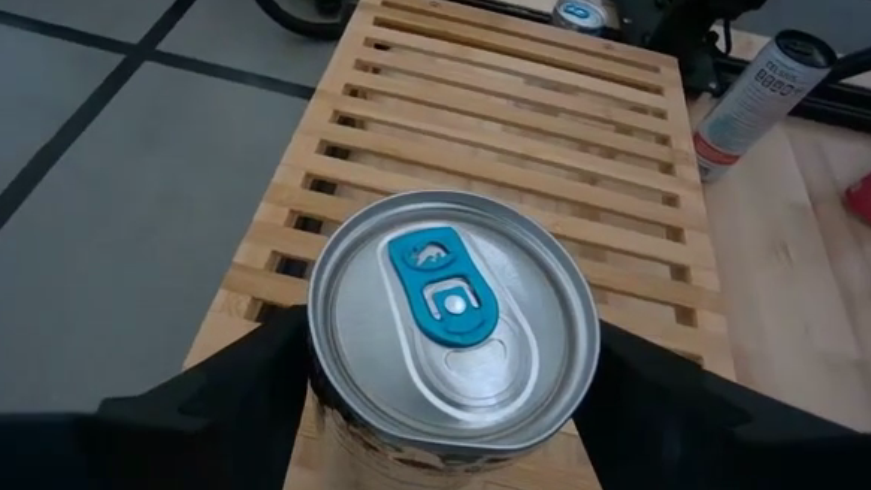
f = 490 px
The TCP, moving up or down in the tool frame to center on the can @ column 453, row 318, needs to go 1.4 centimetres up.
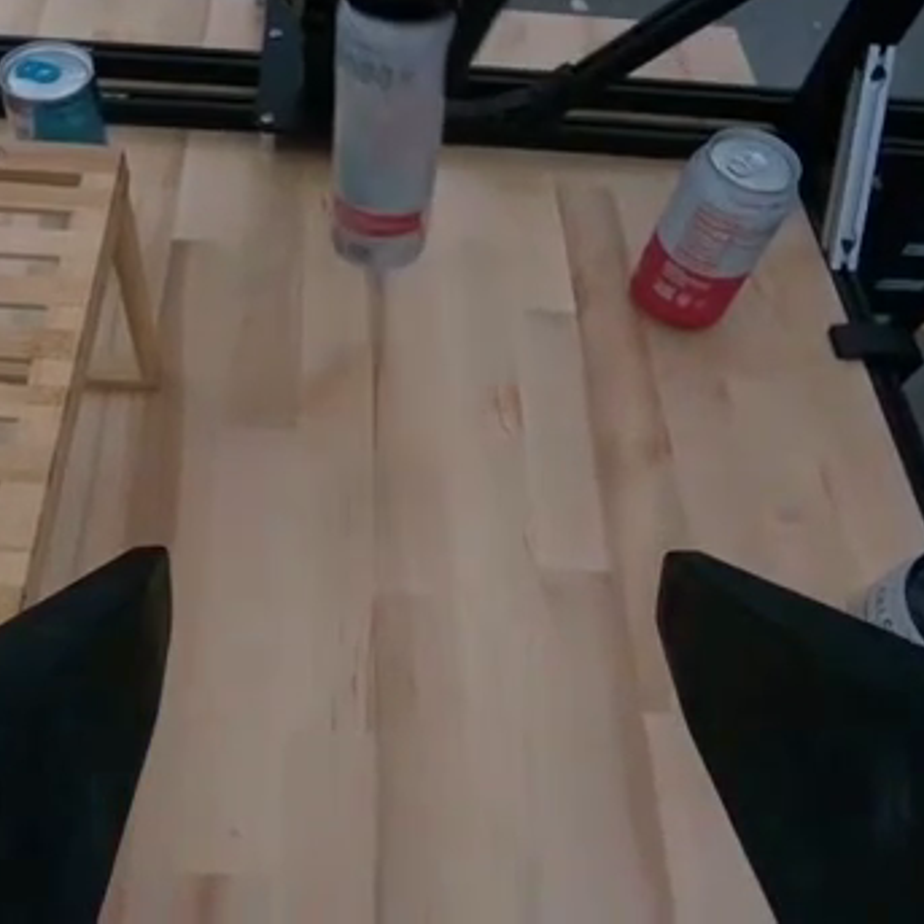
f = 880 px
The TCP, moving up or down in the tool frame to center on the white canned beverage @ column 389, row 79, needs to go 7.9 centimetres up.
